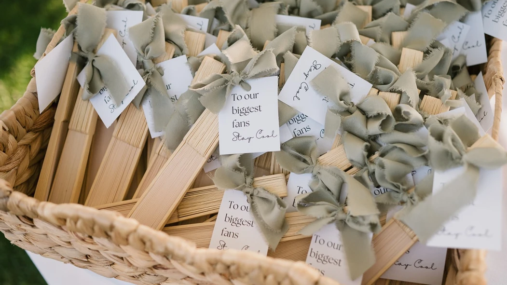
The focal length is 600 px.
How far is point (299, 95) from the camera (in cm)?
49.9
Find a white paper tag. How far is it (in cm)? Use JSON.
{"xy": [308, 94], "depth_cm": 49.8}
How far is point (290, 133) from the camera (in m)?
0.506
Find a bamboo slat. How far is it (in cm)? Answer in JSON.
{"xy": [203, 200], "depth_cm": 51.4}
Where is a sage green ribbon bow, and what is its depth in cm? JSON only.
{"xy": [461, 186], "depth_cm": 42.5}
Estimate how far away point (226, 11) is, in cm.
56.3
